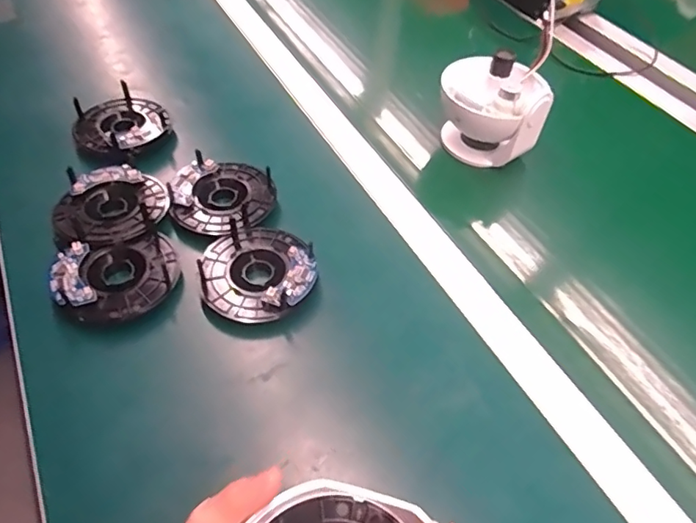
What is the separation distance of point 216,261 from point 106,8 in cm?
53.7

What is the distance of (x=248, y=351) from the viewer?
0.423m

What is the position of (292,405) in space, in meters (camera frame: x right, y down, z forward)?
(-0.043, 0.111, 0.396)

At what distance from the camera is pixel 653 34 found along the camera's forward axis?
1340 mm

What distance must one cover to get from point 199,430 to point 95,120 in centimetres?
38.1

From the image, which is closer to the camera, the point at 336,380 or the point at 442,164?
the point at 336,380

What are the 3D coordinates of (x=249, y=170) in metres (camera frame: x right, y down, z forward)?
(-0.103, -0.095, 0.541)

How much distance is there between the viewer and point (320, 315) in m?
0.457

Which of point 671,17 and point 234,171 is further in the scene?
point 671,17

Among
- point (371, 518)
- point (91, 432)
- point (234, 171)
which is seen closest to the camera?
point (371, 518)

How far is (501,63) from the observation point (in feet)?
1.796

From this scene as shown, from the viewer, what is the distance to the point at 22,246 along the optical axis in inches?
18.67

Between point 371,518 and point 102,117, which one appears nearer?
point 371,518

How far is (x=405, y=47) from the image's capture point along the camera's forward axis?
4.056ft

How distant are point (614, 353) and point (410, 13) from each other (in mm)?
977

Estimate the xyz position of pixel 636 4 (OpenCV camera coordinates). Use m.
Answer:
(0.742, -0.659, 1.326)

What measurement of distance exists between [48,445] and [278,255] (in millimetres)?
227

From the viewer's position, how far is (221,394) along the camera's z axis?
396 mm

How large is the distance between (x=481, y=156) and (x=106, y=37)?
53.8 centimetres

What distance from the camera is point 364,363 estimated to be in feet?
1.403

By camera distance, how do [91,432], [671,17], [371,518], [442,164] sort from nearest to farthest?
[371,518], [91,432], [442,164], [671,17]

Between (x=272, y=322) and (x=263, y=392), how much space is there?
0.213ft

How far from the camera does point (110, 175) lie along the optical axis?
511 mm
